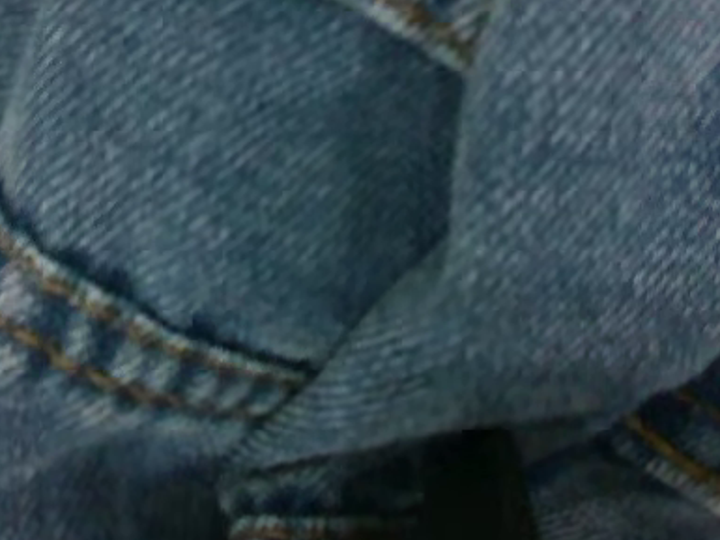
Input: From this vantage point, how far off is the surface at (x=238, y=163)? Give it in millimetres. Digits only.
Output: 105
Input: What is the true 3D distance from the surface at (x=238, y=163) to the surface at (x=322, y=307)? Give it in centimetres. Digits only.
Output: 1.6
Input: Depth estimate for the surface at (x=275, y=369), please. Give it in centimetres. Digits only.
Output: 11.1
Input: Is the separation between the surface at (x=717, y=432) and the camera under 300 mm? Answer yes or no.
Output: Yes.
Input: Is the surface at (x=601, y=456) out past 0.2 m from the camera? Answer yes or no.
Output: No.
